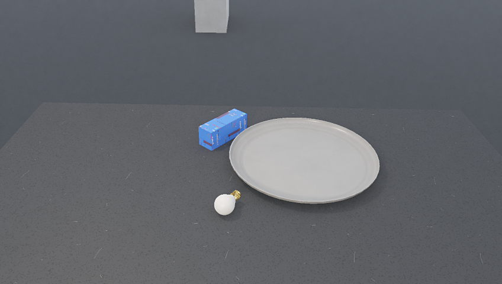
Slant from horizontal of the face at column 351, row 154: 0°
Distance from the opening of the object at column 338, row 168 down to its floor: 15 mm
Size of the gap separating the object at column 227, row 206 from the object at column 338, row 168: 27 mm
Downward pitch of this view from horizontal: 32°
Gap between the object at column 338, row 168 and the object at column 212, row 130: 15 mm
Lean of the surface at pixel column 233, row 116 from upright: 89°
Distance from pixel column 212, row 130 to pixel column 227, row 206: 193 mm
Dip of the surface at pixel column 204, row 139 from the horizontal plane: 90°
